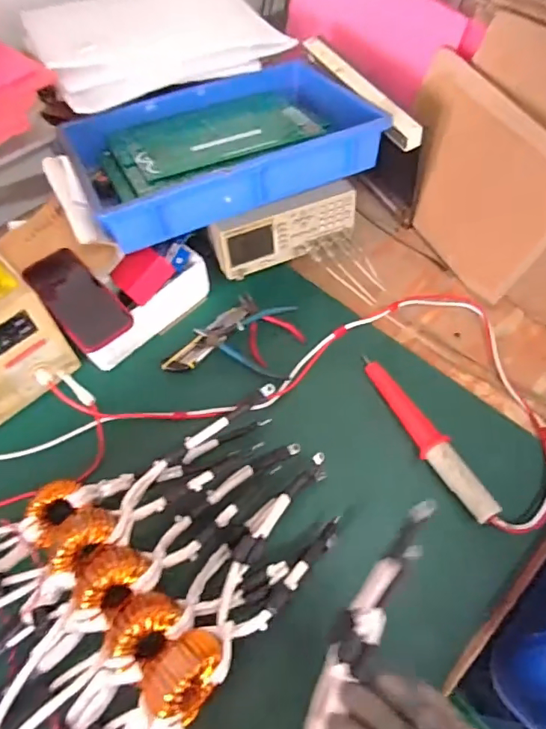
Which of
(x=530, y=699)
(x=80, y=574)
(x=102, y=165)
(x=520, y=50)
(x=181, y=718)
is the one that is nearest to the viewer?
(x=181, y=718)

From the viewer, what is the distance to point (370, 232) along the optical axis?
84.8cm

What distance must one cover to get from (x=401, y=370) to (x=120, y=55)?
626 millimetres

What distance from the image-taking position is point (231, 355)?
70.6cm

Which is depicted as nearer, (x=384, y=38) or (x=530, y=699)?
(x=530, y=699)

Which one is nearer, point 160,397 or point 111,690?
point 111,690

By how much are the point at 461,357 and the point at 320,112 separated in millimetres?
457

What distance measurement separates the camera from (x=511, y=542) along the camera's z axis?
0.55m

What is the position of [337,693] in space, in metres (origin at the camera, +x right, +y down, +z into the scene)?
(0.043, 0.217, 0.325)

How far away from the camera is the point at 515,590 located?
54.4 cm

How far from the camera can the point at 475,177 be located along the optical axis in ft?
2.35

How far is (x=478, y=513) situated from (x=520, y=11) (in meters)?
0.65

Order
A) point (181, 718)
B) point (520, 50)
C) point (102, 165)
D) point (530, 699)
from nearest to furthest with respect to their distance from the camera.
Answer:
point (181, 718) → point (530, 699) → point (520, 50) → point (102, 165)

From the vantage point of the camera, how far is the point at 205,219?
655mm

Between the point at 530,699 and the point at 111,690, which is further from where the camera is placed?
the point at 530,699

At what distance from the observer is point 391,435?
64.0 centimetres

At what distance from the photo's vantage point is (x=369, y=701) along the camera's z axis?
0.32 meters

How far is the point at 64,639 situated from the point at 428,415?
494 millimetres

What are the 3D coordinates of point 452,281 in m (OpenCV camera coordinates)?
(0.280, -0.129, 0.765)

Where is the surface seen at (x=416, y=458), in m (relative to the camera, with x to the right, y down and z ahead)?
(0.180, 0.118, 0.616)

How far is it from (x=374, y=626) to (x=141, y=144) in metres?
0.69

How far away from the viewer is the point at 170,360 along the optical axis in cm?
68.5

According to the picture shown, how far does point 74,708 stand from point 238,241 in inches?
22.09
